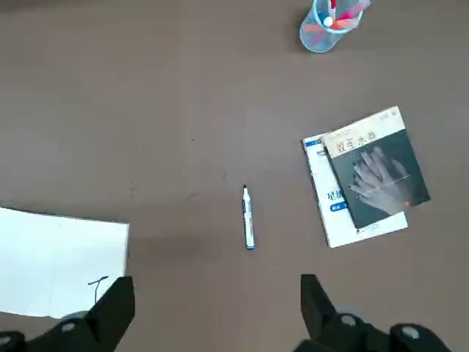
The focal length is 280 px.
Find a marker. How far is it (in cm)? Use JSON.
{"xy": [248, 218], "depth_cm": 59.6}
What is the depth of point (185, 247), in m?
0.601
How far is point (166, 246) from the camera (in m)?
0.600
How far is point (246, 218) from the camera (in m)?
0.597
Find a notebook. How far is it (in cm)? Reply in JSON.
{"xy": [58, 265], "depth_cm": 58.3}
